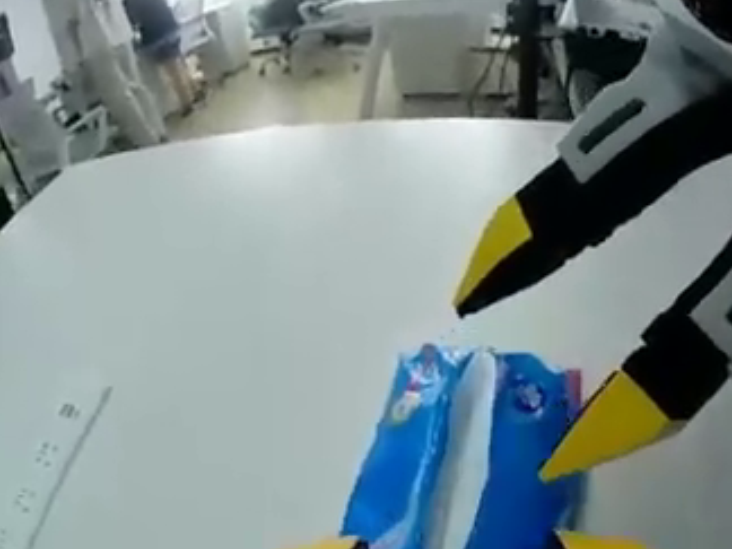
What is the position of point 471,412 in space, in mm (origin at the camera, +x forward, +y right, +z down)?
(197, 45, 59)

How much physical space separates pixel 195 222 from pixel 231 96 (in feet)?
11.757

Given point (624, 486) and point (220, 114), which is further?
point (220, 114)

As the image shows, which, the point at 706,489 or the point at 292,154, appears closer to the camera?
the point at 706,489

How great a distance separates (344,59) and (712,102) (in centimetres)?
386.4

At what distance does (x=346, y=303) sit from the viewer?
35.4 cm

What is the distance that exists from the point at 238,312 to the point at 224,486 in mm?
149

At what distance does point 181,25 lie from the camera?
360.9cm

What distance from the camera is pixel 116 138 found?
2829 millimetres

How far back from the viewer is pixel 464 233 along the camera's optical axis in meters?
0.392

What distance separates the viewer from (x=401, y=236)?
40.6 centimetres

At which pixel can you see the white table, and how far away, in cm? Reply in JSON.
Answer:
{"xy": [199, 328], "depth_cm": 36.8}

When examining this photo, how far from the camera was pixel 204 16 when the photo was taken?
12.210 ft

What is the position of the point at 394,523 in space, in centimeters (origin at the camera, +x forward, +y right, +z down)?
(16.9, 0.9, 9.6)

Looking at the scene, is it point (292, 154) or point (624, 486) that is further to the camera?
point (292, 154)

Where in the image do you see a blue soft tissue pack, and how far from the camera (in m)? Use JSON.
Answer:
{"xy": [459, 477], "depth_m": 0.176}

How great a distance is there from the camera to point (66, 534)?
0.245 m

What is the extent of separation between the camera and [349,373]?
0.998 feet

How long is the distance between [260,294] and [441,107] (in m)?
2.375
